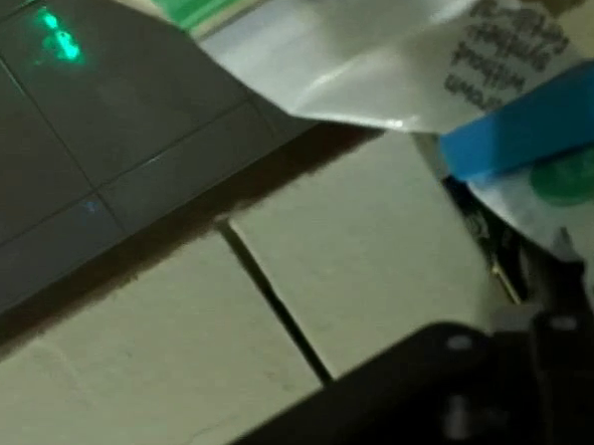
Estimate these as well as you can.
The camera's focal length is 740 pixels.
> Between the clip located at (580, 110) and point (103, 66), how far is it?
Approximately 0.384 m.
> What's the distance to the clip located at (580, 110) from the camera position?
Approximately 0.126 m.
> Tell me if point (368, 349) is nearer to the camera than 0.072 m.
No.
